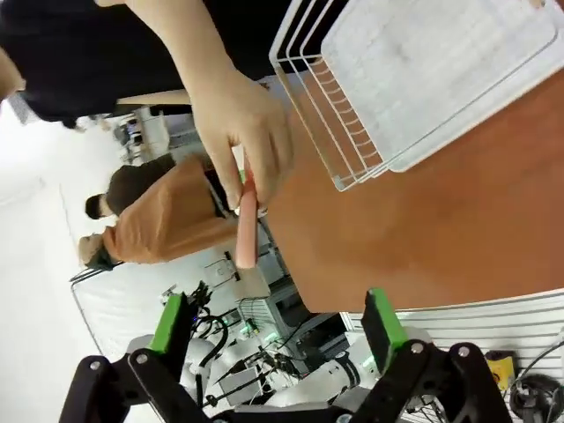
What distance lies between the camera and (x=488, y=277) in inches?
17.95

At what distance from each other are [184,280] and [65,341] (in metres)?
2.665

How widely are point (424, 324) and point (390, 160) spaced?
486 mm

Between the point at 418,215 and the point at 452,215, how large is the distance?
8.3 cm

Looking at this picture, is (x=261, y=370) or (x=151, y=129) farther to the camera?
(x=151, y=129)

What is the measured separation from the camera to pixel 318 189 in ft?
2.824

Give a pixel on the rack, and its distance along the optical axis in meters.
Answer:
(414, 70), 0.460 meters

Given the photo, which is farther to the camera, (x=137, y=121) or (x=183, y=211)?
(x=137, y=121)

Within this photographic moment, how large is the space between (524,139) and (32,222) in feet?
18.798

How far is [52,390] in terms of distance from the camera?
11.070 feet

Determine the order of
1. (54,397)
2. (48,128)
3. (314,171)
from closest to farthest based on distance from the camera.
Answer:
(314,171)
(54,397)
(48,128)

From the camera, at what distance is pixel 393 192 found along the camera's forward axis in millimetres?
615

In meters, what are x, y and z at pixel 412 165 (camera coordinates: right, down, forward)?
(0.233, -0.094, 0.533)

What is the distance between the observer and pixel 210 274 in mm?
2832

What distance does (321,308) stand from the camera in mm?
1077

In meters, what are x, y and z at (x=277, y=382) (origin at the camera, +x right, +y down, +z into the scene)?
(-0.047, 1.419, 2.490)

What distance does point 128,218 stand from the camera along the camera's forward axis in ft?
5.308

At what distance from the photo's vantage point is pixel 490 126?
38.2 cm
